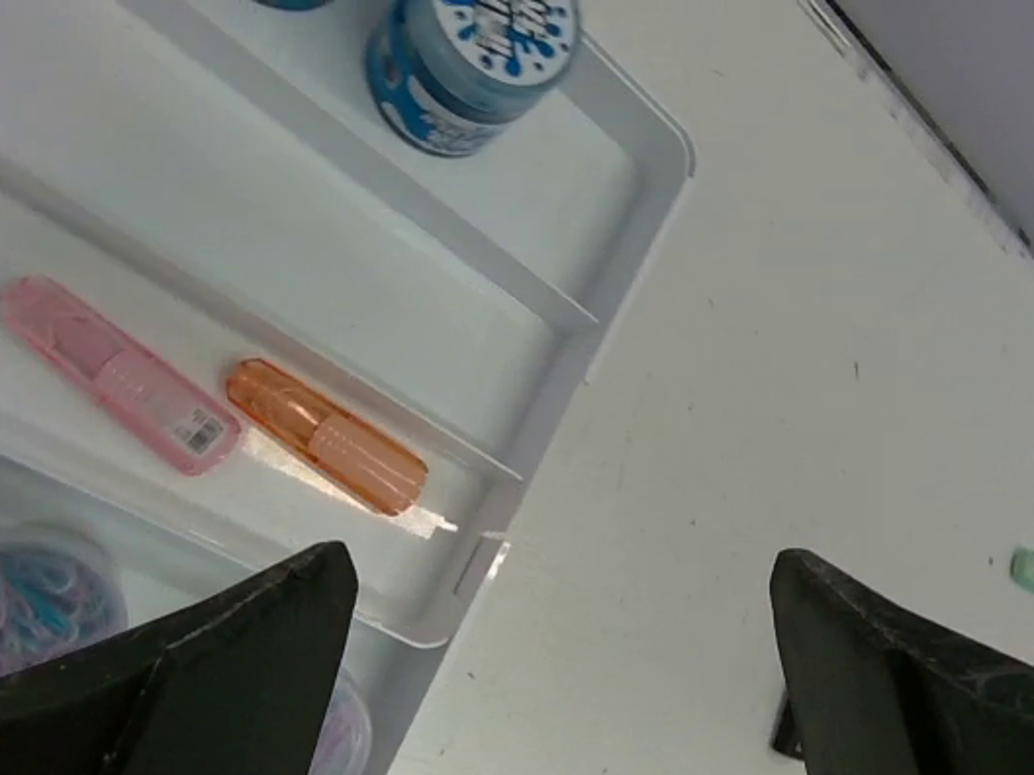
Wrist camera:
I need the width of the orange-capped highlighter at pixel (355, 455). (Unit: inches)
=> 0.9 inches
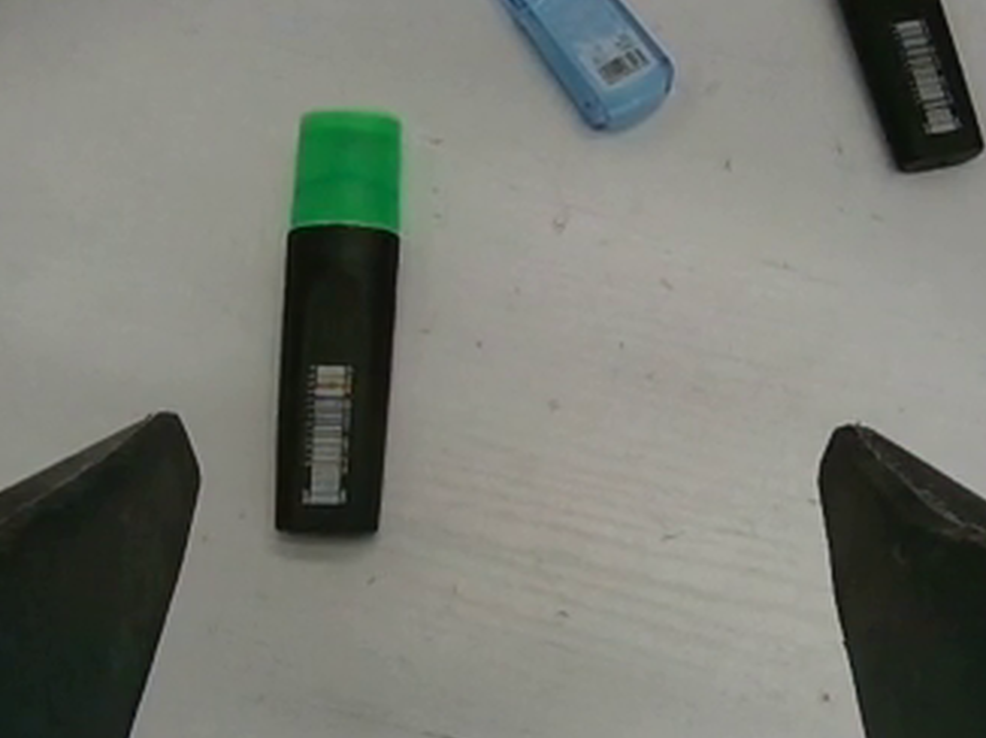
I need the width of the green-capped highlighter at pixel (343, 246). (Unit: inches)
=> 1.0 inches
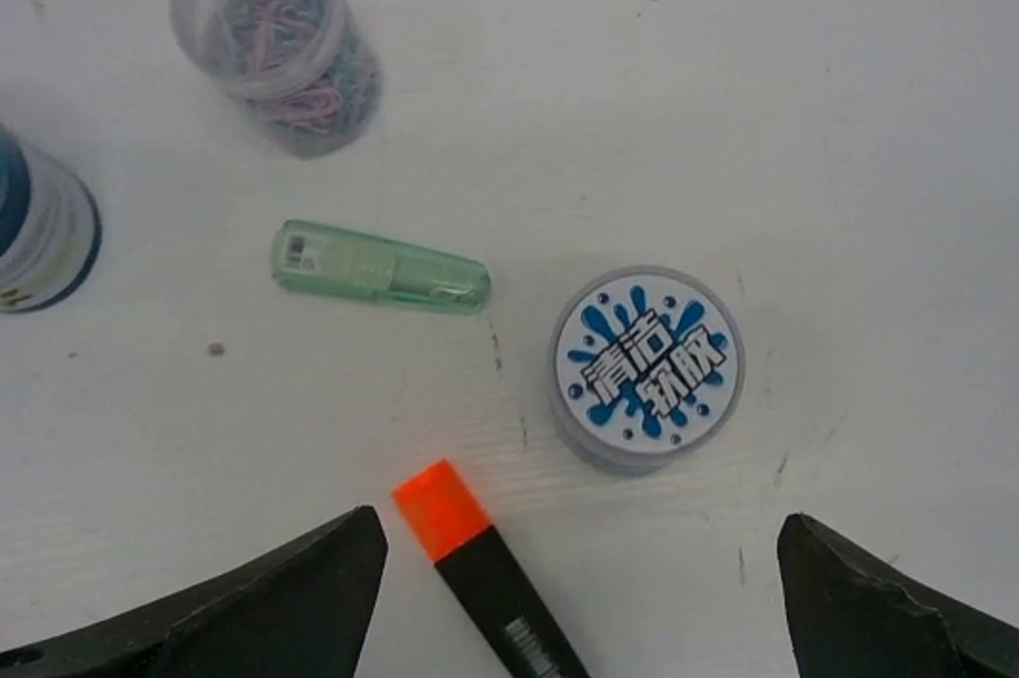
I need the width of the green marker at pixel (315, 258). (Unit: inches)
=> 1.0 inches
